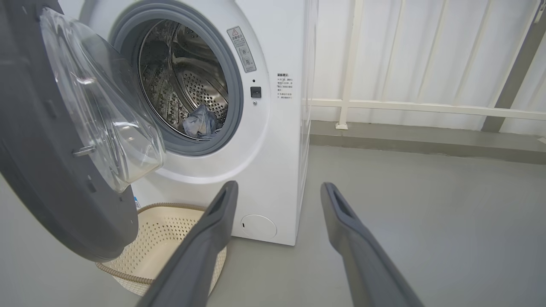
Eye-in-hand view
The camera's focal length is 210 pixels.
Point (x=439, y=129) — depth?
44.0 inches
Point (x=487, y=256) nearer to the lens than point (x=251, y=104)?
no
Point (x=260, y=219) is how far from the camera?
21.4 inches
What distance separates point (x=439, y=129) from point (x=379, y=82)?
17.3 inches
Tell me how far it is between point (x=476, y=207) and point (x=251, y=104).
33.1 inches
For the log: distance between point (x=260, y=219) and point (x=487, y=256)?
24.3 inches
